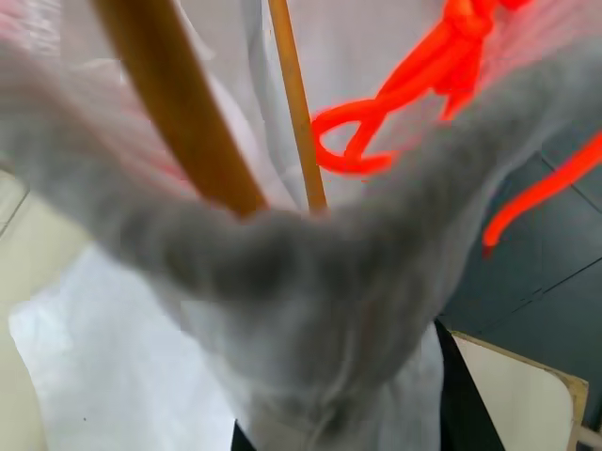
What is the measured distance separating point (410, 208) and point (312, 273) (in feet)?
0.09

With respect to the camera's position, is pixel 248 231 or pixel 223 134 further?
pixel 223 134

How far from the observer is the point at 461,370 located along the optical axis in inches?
2.83

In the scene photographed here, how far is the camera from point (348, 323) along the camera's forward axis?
0.07 m

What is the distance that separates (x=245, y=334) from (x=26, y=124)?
0.246 ft

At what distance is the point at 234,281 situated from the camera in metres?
0.08

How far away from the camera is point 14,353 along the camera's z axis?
26.4 cm

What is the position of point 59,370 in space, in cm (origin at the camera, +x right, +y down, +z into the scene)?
(-16.1, 10.0, 24.9)

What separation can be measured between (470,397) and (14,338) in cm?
31.5

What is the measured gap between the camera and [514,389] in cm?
19.9

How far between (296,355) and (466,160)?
5.8 centimetres

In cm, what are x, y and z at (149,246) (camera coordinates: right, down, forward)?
(-3.1, 0.5, 7.8)

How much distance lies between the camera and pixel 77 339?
0.25m

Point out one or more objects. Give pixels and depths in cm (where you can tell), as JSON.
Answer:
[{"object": "hanger wire", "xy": [298, 123]}, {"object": "orange drawstring", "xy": [415, 82], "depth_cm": 17.8}]

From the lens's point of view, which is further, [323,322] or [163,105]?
[163,105]

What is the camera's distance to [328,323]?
74 mm

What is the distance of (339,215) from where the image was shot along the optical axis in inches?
3.24

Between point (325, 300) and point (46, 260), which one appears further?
point (46, 260)
